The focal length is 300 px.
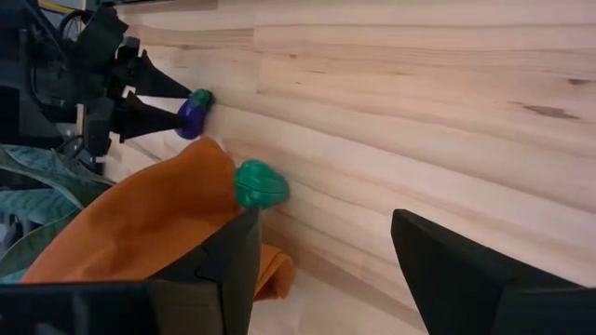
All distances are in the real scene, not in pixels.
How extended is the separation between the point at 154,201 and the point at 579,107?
31.7 cm

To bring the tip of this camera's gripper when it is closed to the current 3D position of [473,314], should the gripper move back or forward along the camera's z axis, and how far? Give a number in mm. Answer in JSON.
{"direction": "back", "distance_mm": 42}

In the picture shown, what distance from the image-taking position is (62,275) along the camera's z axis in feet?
0.674

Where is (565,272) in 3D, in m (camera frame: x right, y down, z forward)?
(0.165, 0.062, 0.184)

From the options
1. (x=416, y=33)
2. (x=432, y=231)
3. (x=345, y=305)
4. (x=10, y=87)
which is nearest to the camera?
(x=432, y=231)

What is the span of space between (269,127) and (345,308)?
0.204 meters

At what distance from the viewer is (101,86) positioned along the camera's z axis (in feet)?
1.099

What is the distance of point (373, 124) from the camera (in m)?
0.262

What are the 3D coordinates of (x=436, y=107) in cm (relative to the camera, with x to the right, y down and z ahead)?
(10.6, -4.9, 22.9)

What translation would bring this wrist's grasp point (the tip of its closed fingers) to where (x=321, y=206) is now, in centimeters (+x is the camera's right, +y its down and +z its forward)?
(1.3, 1.6, 18.9)

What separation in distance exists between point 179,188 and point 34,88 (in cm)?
19.2

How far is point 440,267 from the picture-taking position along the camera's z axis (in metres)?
0.079

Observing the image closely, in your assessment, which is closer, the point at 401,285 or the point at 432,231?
the point at 432,231

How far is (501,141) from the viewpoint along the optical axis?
0.666 ft

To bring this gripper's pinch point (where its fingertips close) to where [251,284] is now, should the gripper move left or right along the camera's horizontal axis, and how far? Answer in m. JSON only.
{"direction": "left", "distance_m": 0.024}

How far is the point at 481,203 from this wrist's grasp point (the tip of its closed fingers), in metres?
0.157

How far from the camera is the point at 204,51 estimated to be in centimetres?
41.3

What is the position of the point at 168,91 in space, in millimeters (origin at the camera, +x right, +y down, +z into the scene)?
(-179, -110, 413)

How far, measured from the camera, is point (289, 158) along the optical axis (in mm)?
323

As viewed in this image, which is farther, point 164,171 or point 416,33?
point 164,171

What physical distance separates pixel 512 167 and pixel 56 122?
0.455 metres

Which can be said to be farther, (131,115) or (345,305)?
(131,115)

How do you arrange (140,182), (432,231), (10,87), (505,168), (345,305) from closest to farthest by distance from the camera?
(432,231)
(505,168)
(140,182)
(345,305)
(10,87)

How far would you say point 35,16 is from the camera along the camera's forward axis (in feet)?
0.873

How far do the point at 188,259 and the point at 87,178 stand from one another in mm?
266

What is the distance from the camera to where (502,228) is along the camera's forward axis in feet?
0.669

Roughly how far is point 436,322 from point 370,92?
21.4cm
